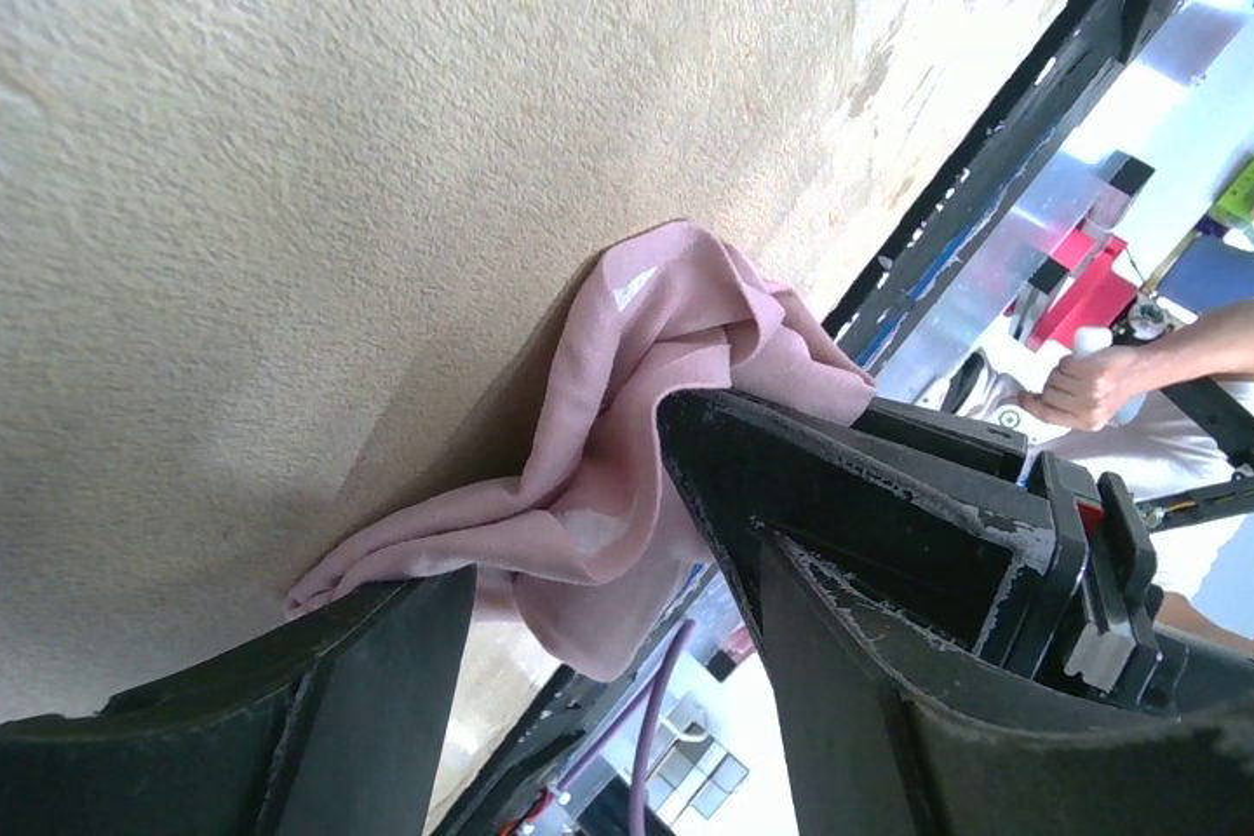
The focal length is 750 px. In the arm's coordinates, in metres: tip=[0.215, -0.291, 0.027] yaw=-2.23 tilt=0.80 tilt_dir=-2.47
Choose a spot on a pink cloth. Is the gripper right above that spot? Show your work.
Pink cloth: pixel (575, 532)
Going straight down, the gripper lands at: (531, 467)
Error right in the picture ≈ -0.007 m, ignoring height (the point only appears right of the landing spot because of the viewpoint)
Error up in the picture ≈ 0.016 m, ignoring height (the point only appears below the landing spot because of the viewpoint)
Picture right, in the arm's axes = (cos(yaw), sin(yaw)) = (cos(-2.23), sin(-2.23)) = (-0.612, -0.790)
Picture up, in the arm's axes = (-sin(yaw), cos(yaw)) = (0.790, -0.612)
Move = error right * picture right + error up * picture up = -0.007 * (-0.612, -0.790) + 0.016 * (0.790, -0.612) = (0.017, -0.004) m
Goal = tip + move = (0.215, -0.291) + (0.017, -0.004) = (0.232, -0.295) m
Length of the move = sqrt(0.017^2 + (-0.004)^2) = 0.017 m
Lined up (within 0.02 m)? 0.017 < 0.02, so yes
